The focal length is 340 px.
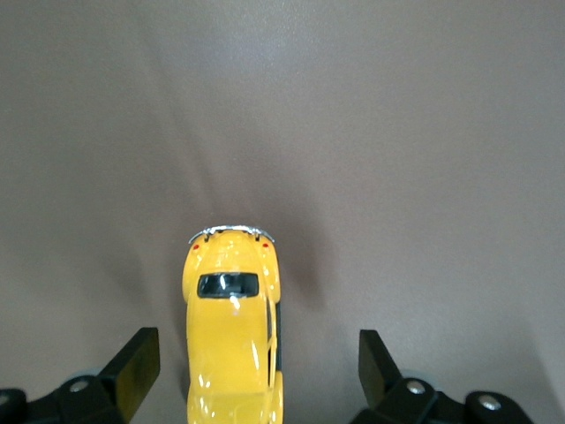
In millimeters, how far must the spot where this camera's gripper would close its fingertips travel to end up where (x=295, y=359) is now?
31

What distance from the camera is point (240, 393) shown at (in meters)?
0.14

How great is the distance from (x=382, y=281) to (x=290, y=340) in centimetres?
5.9

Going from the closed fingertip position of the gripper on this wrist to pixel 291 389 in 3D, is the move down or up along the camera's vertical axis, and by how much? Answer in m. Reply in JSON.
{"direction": "down", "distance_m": 0.036}

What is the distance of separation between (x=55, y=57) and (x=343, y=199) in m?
0.16

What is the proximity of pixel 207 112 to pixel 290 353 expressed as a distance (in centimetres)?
13.2

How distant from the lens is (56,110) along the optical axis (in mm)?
164

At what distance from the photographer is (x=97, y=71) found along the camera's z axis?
164 mm

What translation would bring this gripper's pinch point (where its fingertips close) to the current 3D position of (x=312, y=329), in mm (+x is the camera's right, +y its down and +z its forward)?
(25, 2, 18)

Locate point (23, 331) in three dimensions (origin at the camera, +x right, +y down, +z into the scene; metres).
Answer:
(-0.133, 0.060, 0.172)

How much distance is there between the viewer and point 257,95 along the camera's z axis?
0.17m

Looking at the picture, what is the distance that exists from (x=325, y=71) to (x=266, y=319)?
12.2cm

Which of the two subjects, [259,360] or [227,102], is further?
[227,102]

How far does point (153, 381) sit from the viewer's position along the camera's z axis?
0.14 metres

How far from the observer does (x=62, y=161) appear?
166 mm

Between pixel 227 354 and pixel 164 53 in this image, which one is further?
pixel 164 53

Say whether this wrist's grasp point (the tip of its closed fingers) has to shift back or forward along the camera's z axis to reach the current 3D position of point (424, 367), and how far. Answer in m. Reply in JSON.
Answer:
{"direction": "forward", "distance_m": 0.024}

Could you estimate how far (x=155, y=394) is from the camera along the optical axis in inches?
7.05

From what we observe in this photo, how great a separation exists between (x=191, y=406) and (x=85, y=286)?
0.08m

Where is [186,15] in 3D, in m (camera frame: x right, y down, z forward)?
(-0.048, -0.096, 0.165)

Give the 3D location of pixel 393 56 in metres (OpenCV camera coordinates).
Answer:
(0.055, -0.080, 0.173)

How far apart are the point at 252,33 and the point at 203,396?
0.555 ft

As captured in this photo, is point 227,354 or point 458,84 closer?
point 227,354

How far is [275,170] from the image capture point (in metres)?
0.17

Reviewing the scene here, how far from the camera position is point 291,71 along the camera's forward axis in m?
0.17
